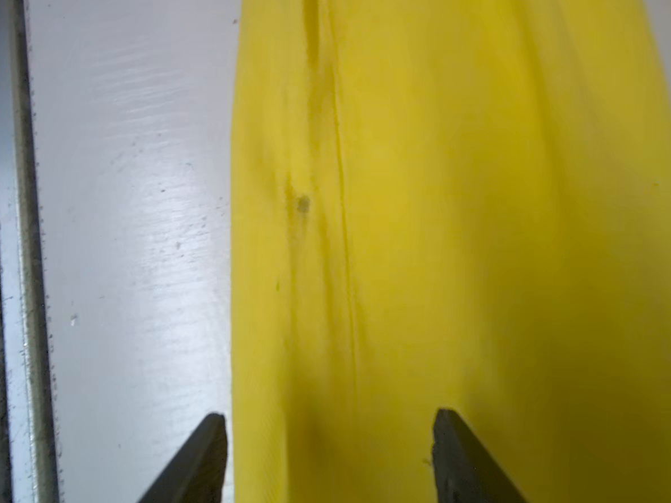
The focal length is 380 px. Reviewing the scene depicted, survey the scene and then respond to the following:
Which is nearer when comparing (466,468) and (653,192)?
(466,468)

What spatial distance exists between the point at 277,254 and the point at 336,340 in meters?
0.036

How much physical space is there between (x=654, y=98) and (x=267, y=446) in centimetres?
19.8

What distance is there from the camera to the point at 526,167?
150 mm

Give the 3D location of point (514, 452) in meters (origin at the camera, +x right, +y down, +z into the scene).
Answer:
(0.063, 0.066, 0.142)

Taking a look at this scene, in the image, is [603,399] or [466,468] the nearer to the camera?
[466,468]

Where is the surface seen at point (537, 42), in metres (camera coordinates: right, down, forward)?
(0.084, -0.082, 0.155)

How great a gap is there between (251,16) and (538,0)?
0.398 ft

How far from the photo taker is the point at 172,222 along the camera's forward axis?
0.496 ft

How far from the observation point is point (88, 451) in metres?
0.143

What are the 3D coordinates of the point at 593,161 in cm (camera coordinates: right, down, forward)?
(10.2, -3.4, 15.2)

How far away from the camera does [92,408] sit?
5.68 inches

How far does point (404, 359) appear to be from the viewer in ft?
0.469

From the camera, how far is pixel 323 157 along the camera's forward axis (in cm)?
14.5

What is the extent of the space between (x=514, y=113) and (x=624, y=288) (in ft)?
0.245

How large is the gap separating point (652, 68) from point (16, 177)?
0.882ft

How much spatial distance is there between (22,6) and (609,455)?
295 millimetres

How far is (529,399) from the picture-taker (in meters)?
0.144

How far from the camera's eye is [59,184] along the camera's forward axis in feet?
0.503

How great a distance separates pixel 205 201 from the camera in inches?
5.99

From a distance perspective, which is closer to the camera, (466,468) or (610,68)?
(466,468)
